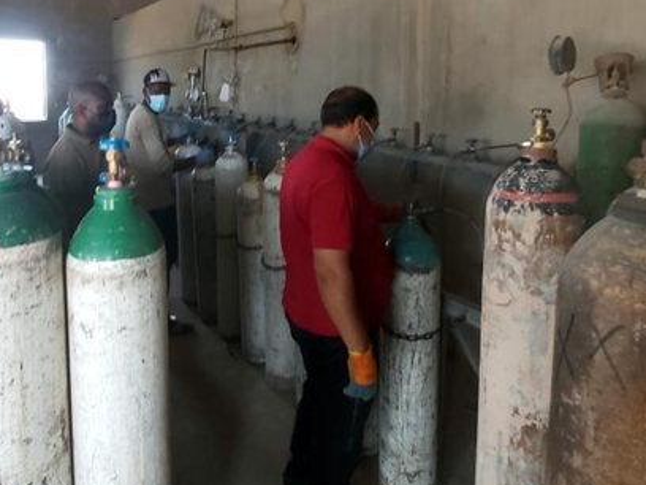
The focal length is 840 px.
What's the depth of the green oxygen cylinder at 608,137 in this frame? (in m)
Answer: 2.69 m
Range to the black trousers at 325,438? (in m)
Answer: 2.82 m
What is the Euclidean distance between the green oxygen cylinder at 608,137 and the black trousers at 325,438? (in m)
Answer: 1.35 m
